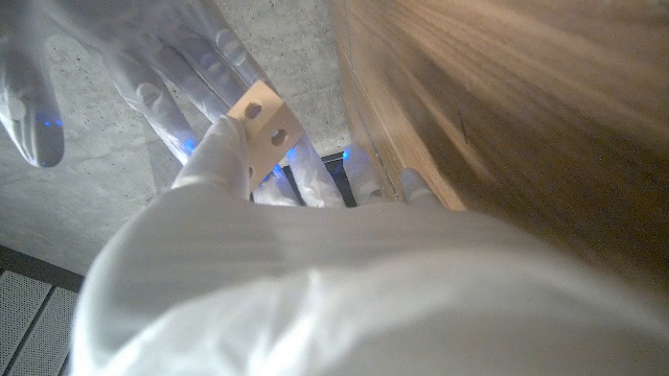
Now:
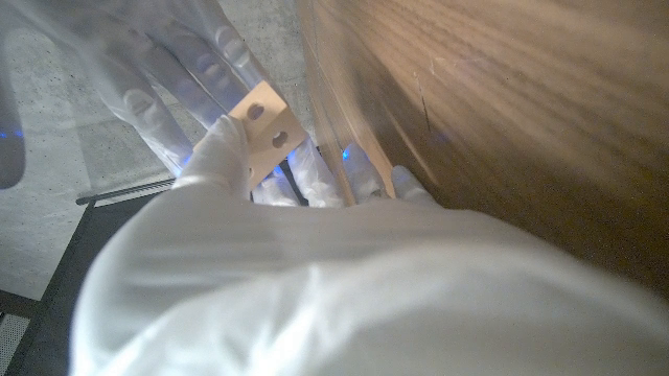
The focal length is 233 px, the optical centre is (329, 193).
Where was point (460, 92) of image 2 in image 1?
[495, 109]
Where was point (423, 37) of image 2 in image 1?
[458, 56]
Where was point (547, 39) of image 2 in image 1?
[577, 68]
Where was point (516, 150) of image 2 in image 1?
[552, 167]
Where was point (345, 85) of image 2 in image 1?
[380, 93]
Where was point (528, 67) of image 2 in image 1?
[560, 92]
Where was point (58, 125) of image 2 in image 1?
[132, 142]
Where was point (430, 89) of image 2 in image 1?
[466, 104]
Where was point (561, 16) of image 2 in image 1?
[589, 50]
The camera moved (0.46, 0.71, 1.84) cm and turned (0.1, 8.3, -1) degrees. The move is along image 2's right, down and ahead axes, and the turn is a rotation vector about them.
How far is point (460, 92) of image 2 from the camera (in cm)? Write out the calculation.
In image 1: (495, 109)
Lens distortion: small, but non-square pixels can throw off triangulation
Estimated depth ≈ 11.6 cm
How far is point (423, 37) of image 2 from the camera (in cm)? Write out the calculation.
In image 1: (458, 56)
Lens distortion: small, but non-square pixels can throw off triangulation
Estimated depth ≈ 13.4 cm
